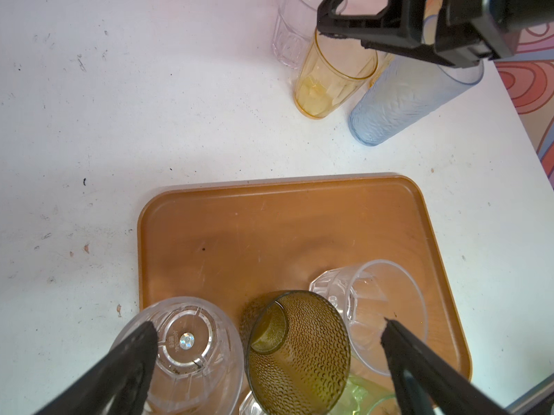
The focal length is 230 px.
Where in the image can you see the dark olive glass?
[297,351]

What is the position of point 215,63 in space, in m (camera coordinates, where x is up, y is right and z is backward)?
(0.185, -0.085, -0.314)

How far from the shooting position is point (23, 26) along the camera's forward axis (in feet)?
0.811

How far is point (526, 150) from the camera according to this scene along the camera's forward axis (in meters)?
0.499

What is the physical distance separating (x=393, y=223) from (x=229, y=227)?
0.764 feet

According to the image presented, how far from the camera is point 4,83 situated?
0.750 ft

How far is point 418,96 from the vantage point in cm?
26.0

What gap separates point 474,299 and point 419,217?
14.0 cm

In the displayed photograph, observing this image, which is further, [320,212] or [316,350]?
[320,212]

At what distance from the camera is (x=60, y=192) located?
222mm

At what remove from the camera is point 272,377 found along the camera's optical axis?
0.200 metres

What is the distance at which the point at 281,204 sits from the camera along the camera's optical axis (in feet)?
0.952

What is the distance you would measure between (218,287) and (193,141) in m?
0.161

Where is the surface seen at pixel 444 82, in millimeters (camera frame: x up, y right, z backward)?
(117, 167, -236)

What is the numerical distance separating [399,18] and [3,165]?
1.131 ft

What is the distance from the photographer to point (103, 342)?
0.206 metres

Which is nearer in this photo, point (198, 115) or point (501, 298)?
point (198, 115)

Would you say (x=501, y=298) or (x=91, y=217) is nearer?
(x=91, y=217)
